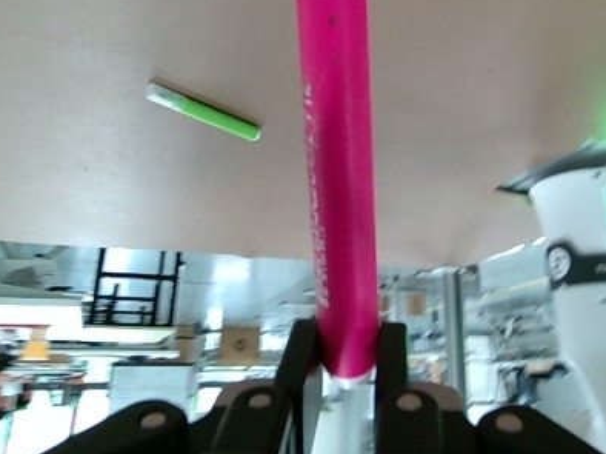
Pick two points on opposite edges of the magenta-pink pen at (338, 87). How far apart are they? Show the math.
Actual span: about 1.4 cm
Endpoints: (304, 89), (370, 87)
Span in pixels = sqrt((370 - 304)^2 + (89 - 87)^2) = 66 px
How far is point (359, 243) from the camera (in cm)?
13.8
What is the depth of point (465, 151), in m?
0.71
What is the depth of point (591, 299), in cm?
69.7
